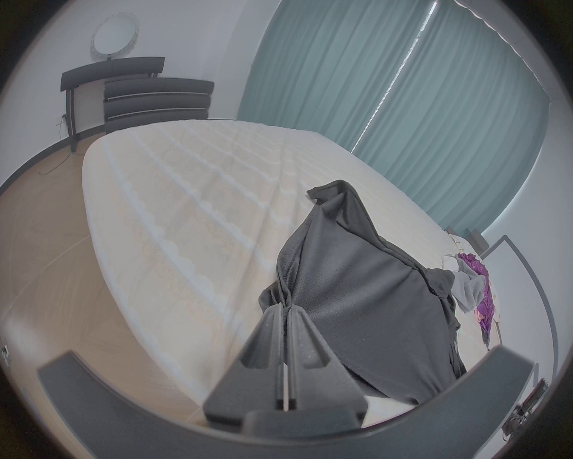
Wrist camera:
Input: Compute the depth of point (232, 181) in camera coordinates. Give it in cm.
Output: Around 26.3 cm.
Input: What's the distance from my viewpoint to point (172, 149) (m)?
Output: Around 0.263 m.
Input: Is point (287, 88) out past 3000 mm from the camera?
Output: No.
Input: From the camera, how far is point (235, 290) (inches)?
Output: Around 5.8 in.
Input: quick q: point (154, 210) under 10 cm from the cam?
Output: No.
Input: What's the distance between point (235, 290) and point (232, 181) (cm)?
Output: Around 19.3 cm.
